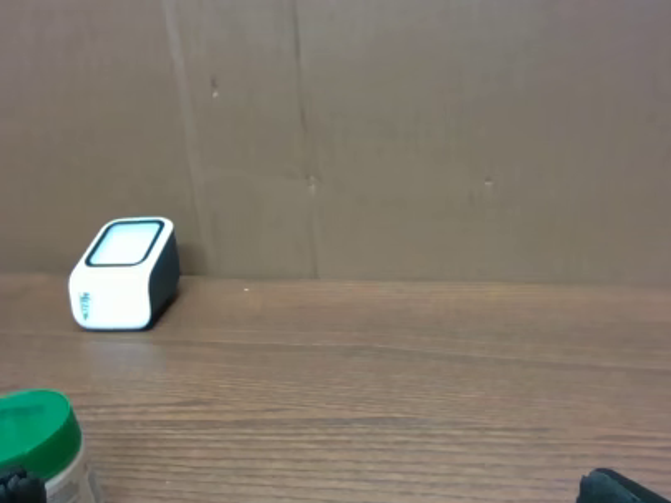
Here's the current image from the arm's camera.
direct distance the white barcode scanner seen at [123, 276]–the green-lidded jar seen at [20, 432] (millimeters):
283
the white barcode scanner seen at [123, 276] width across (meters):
0.11
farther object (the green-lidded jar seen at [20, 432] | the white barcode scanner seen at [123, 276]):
white barcode scanner
